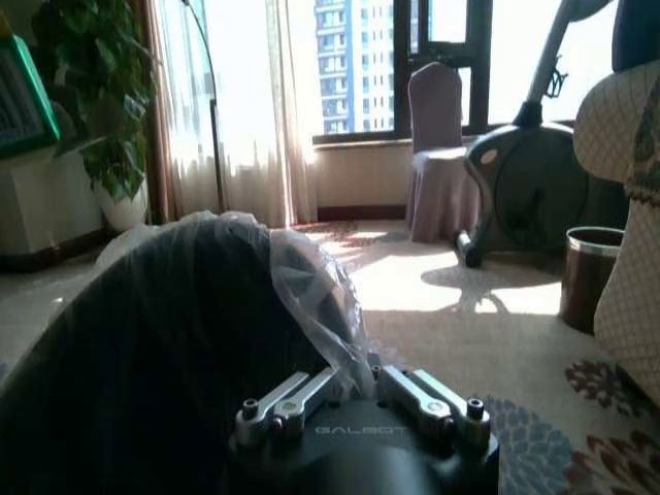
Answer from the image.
(1) Tell me the distance from the viewpoint to the spot at pixel (402, 132). Report lengths in m. Leave out the unit.
Solution: 2.80
(2) If I'm looking through this camera, how far away is the spot at pixel (239, 134) in m? Leave out the unit.
Solution: 2.80
(3) What depth would a depth sensor at the camera report for the spot at pixel (337, 132) in m? Leave out the unit.
Solution: 2.94
(4) Is it the spot at pixel (43, 179) or the spot at pixel (543, 75) that's farther from the camera?
Solution: spot at pixel (43, 179)
(5) what is distance of the spot at pixel (113, 429) to the camera
Report lengths in m. Leave out the unit.
Solution: 0.19
